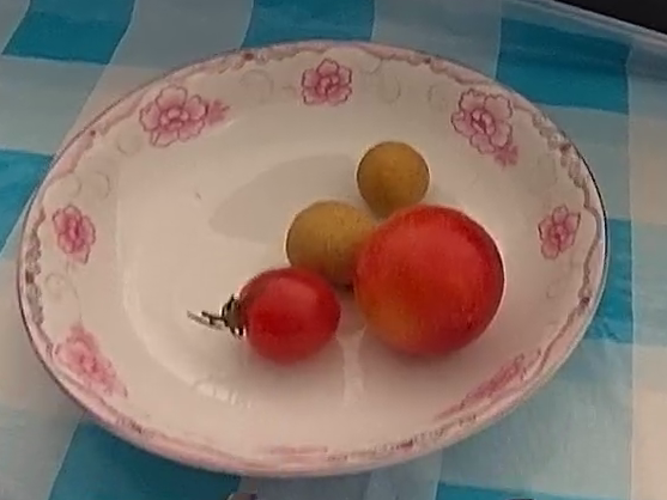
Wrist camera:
<question>Looking at the gripper camera image, is the large red-orange tomato located at (428,286) wider than 9.1 cm?</question>
<answer>no</answer>
<question>Keeping the camera still, which direction would the plate located at (168,200) have to move to be centred left-to-right in the image? Answer left or right.</question>
<answer>right</answer>
<question>Which way across the photo must the plate located at (168,200) be dragged so that it reaches the large red-orange tomato located at (428,286)? Answer right or left.</question>
<answer>right</answer>
<question>The plate located at (168,200) remains still. In the picture, must the large red-orange tomato located at (428,286) travel down or up to get to it?</question>
<answer>up</answer>
